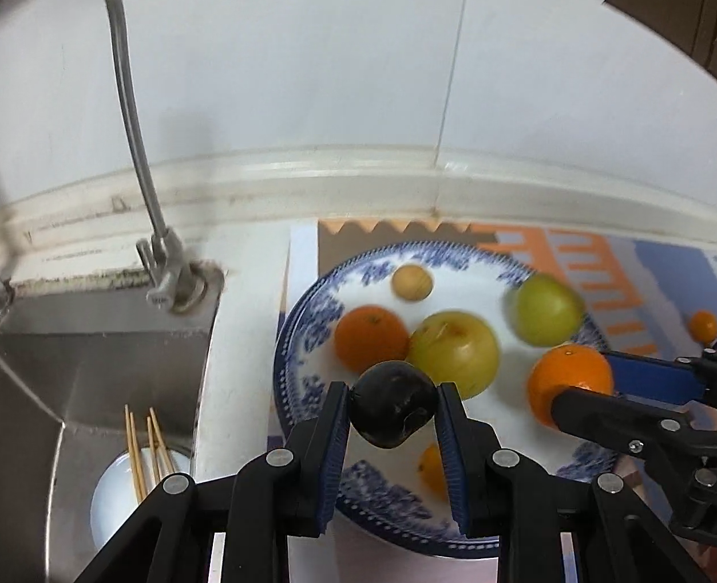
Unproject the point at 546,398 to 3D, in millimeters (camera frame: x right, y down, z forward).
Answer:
(73, 42, 120)

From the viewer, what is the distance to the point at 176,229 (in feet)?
0.976

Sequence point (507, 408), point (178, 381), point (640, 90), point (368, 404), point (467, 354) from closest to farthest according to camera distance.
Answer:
point (368, 404) < point (467, 354) < point (507, 408) < point (178, 381) < point (640, 90)

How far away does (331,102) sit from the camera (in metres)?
0.255

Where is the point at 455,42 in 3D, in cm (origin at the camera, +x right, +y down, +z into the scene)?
(7.1, -19.8, 21.9)

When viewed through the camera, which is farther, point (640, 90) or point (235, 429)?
point (640, 90)

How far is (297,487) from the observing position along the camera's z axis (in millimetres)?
69

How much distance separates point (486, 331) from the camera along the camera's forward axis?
6.52 inches

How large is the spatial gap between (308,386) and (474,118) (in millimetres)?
254

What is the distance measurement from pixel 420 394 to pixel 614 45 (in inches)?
13.93

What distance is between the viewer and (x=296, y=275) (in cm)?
25.7

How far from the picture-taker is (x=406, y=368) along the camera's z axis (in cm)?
11.4

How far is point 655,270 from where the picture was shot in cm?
28.7

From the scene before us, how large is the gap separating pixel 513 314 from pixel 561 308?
1.28 inches

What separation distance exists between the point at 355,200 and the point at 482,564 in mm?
285

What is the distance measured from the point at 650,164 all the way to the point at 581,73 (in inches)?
6.66

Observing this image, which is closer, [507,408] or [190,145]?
[507,408]

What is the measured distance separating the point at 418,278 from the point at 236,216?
0.177 metres

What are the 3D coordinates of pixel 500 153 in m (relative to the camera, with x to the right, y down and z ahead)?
(0.131, -0.132, 0.295)

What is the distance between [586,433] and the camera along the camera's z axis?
0.316ft

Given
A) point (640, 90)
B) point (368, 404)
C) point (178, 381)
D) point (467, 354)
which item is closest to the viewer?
point (368, 404)

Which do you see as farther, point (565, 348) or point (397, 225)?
point (397, 225)

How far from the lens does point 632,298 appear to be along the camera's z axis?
0.254 m
